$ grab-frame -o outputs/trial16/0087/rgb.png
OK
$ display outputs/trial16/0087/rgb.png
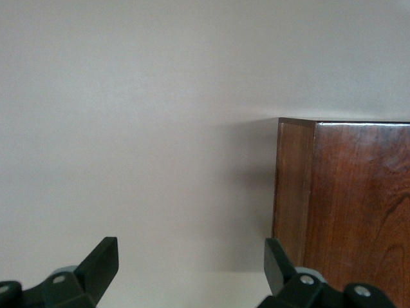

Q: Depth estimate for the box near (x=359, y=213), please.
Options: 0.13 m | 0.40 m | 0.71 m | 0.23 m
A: 0.40 m
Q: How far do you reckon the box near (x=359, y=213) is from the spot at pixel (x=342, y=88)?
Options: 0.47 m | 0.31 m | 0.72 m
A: 0.31 m
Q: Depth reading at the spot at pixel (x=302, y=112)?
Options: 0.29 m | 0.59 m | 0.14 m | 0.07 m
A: 0.59 m
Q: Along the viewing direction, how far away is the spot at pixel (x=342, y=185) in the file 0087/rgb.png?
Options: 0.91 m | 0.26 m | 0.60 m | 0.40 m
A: 0.40 m
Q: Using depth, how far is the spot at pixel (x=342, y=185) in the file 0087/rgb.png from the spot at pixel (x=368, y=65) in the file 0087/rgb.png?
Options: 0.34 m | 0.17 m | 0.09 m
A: 0.34 m
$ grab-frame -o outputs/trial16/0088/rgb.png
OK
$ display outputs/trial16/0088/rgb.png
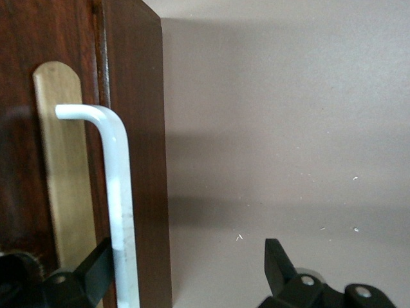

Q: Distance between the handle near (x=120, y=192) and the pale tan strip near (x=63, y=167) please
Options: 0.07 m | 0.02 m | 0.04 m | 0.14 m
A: 0.04 m
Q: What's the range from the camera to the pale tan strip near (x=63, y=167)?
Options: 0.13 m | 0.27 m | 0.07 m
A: 0.13 m
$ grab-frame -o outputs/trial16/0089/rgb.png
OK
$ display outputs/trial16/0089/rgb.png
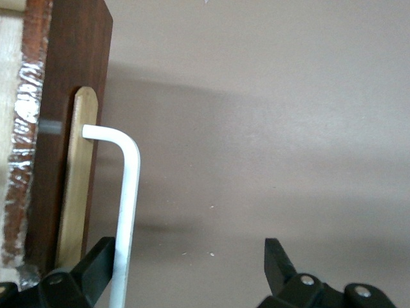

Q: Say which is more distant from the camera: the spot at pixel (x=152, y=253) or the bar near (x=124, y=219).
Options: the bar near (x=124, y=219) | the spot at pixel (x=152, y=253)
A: the spot at pixel (x=152, y=253)
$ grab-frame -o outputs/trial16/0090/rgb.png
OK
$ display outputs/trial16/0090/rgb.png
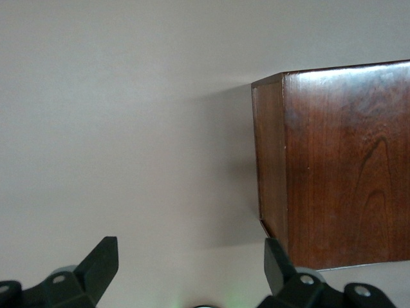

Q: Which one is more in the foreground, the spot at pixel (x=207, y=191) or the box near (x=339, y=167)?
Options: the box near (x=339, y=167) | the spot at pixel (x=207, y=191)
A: the box near (x=339, y=167)
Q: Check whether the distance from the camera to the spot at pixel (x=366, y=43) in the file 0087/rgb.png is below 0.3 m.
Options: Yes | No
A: No
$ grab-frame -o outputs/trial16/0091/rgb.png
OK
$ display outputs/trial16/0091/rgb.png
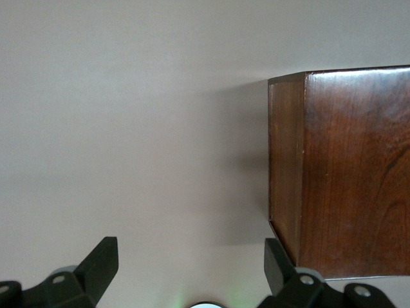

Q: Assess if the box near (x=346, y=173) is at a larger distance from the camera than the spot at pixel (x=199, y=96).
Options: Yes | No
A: No
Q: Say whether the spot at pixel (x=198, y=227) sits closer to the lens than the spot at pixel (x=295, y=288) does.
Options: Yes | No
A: No
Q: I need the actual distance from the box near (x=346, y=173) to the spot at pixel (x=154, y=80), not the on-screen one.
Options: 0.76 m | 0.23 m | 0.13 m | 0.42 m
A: 0.42 m
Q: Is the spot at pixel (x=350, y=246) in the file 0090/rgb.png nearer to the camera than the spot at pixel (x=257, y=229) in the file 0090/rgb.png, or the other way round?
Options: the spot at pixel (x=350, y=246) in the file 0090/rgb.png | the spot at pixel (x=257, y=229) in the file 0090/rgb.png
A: the spot at pixel (x=350, y=246) in the file 0090/rgb.png
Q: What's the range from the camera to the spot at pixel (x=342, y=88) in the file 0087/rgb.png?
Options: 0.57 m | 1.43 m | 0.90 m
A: 0.57 m
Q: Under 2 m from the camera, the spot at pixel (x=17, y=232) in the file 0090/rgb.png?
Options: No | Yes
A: Yes
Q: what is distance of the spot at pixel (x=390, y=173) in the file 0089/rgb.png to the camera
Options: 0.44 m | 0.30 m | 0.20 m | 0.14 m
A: 0.30 m
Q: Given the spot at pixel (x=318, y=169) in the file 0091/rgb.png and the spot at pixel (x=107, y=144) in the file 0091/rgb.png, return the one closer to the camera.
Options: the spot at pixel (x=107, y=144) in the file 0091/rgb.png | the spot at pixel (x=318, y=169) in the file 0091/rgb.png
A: the spot at pixel (x=318, y=169) in the file 0091/rgb.png
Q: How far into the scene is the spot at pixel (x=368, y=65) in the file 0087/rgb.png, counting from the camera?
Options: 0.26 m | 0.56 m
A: 0.56 m
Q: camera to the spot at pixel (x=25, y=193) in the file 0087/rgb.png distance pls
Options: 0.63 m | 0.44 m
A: 0.63 m
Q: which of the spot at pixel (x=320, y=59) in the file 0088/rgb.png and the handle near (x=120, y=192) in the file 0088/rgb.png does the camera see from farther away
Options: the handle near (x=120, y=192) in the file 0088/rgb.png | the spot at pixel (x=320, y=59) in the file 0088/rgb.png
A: the spot at pixel (x=320, y=59) in the file 0088/rgb.png
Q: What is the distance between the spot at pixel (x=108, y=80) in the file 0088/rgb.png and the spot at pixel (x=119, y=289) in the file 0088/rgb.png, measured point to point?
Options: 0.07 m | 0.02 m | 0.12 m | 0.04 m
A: 0.12 m
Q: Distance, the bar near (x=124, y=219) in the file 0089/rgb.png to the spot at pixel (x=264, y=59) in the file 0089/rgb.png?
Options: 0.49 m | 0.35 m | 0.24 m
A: 0.24 m
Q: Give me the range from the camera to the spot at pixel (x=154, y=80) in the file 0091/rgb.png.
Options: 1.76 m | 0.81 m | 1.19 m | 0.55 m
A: 0.55 m
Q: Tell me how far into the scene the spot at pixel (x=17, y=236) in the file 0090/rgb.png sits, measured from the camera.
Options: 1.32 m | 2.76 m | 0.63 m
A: 0.63 m
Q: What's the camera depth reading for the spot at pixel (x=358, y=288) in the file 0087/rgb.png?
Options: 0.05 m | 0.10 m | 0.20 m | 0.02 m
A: 0.10 m
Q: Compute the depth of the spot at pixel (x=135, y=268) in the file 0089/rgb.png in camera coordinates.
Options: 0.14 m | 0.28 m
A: 0.28 m
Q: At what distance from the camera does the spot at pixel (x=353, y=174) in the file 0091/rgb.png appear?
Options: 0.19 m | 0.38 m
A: 0.38 m
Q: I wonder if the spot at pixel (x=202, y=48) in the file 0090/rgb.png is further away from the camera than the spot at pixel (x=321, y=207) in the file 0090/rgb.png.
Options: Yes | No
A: Yes
